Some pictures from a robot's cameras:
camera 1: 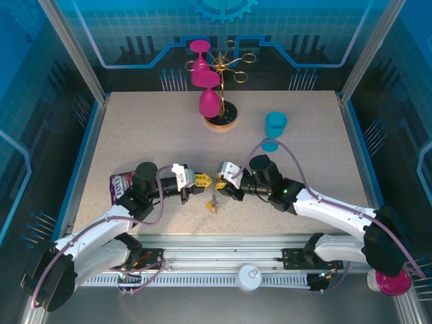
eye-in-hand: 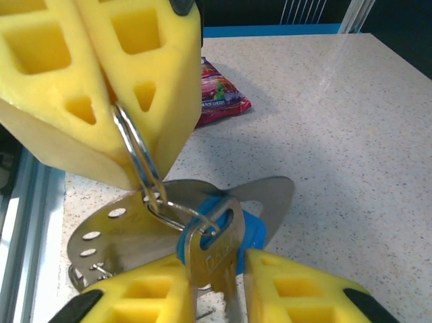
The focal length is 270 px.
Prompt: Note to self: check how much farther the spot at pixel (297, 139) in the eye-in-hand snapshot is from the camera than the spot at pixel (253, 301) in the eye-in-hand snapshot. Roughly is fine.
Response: 32 centimetres.

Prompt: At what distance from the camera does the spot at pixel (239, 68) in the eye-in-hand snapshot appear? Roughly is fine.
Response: 50 centimetres.

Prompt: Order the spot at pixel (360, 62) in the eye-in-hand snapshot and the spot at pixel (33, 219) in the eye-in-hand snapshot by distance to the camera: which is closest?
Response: The spot at pixel (33, 219) in the eye-in-hand snapshot.

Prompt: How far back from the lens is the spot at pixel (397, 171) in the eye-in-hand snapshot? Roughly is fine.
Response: 38 centimetres.

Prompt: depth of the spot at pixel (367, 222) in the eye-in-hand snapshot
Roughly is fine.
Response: 32 centimetres.

